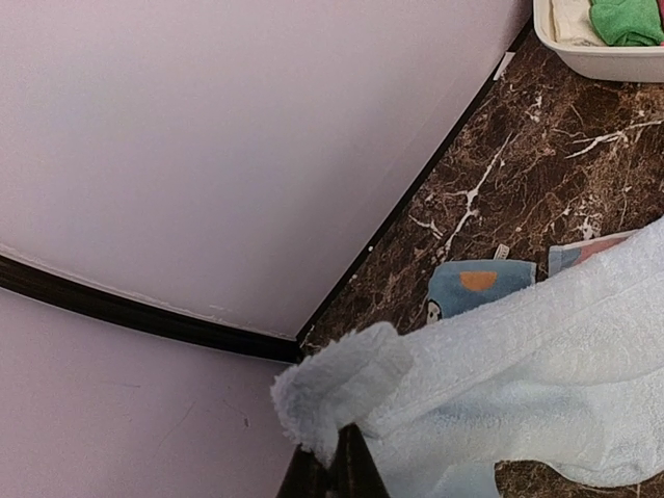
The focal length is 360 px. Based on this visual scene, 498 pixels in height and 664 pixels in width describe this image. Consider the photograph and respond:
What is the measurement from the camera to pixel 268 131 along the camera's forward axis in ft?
1.34

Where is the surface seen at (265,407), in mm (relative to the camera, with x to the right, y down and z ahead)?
(-98, 234, 487)

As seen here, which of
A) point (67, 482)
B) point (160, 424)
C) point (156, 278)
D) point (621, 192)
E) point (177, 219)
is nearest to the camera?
point (67, 482)

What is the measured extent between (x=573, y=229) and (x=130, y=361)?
1.810 feet

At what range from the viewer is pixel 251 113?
0.39 meters

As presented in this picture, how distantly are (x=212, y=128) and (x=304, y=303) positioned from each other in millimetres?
324

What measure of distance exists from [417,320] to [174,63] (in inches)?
16.35

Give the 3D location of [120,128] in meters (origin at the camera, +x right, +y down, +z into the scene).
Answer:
(-0.236, -0.135, 0.334)

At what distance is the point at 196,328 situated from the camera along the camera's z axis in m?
0.51

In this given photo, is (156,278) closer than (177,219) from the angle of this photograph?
No

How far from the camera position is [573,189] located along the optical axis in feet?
1.08

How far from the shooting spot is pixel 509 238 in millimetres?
375

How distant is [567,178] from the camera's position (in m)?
0.34

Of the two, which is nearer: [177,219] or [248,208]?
[177,219]

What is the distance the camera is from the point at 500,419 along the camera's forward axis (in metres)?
0.19

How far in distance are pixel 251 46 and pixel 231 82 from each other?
0.05m

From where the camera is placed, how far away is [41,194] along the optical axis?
326mm

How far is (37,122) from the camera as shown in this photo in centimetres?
28.4

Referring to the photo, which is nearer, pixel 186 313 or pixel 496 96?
pixel 496 96

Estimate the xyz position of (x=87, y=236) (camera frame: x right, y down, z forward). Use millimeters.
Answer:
(-312, -16, 382)

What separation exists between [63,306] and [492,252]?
1.812ft

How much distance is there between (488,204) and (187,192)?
37.1 cm

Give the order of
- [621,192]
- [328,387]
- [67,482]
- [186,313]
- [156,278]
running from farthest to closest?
[186,313]
[156,278]
[621,192]
[67,482]
[328,387]
